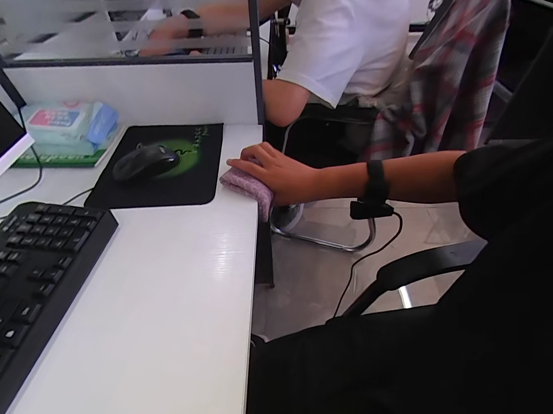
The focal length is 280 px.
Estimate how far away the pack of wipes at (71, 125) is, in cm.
55.5
